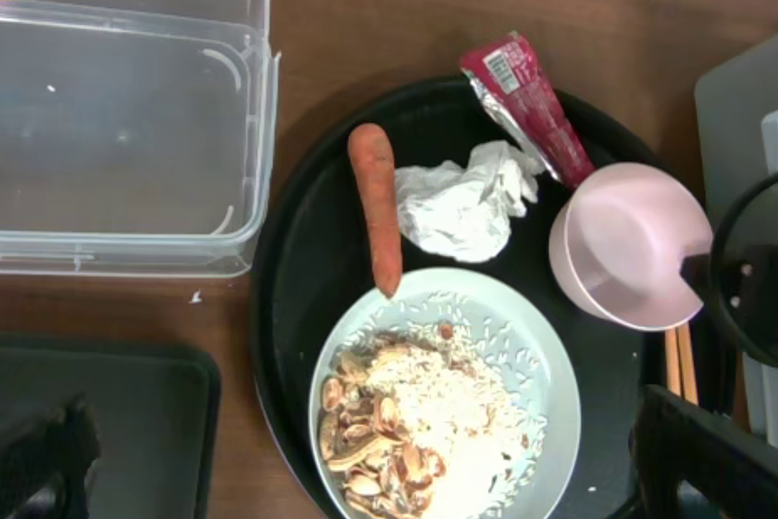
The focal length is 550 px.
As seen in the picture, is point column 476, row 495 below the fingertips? Yes.
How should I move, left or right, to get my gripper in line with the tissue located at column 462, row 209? Right, no doubt.
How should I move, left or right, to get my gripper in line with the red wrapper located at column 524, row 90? Right, no doubt.
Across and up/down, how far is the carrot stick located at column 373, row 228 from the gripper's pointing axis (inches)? It's 0.1 in right and 3.6 in down in the gripper's frame.
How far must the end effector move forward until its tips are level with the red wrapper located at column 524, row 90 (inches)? 13.8 in forward.
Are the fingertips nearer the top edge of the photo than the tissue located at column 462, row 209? No.
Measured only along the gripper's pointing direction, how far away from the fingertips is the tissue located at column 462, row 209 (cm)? 28.0 cm more.
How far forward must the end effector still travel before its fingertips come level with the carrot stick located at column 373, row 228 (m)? Approx. 0.258 m.
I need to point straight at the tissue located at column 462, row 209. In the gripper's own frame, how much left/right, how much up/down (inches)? To center the tissue located at column 462, row 209 on the tool axis, the gripper moves 2.5 in right and 3.4 in down.
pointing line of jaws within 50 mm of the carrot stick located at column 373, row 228 No.
